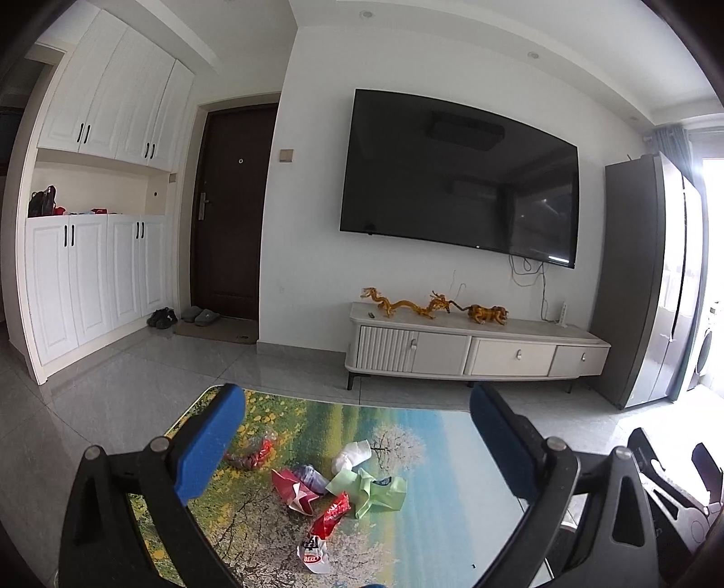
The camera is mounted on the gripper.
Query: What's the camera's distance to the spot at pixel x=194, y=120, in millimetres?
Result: 1758 mm
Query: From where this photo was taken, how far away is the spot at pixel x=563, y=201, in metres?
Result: 1.365 m
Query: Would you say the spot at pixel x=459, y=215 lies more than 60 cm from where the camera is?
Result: Yes
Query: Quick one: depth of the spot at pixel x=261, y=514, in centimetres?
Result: 26.6 cm
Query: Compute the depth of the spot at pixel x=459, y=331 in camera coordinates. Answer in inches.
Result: 53.2 in
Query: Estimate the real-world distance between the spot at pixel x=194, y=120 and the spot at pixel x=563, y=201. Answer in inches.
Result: 118.2 in
